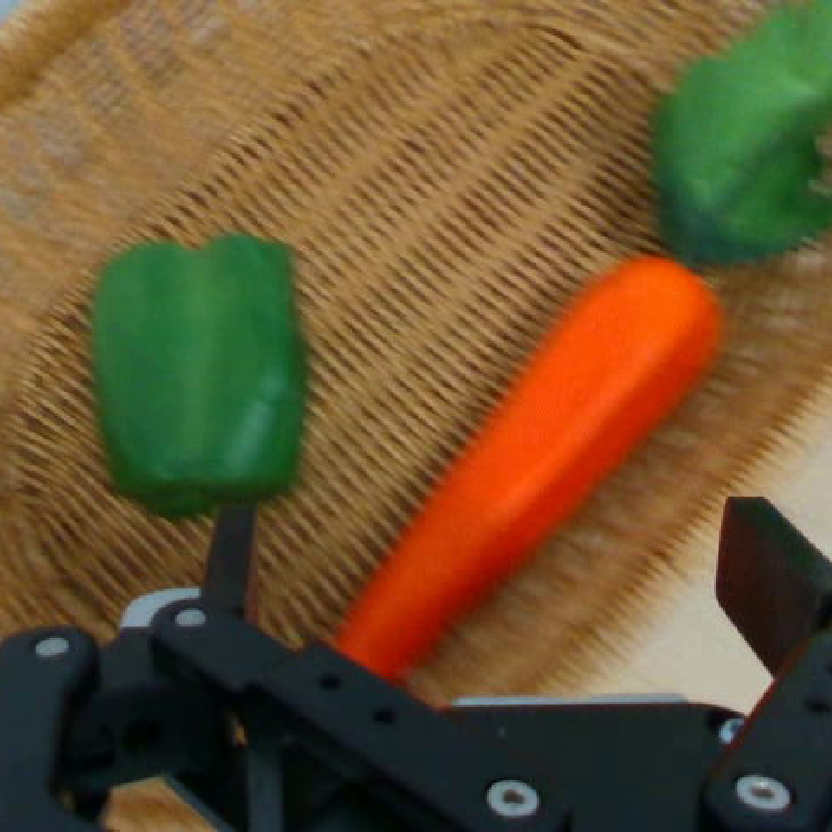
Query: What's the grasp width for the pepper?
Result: 6.0 cm.
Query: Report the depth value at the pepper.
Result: 28.8 cm.
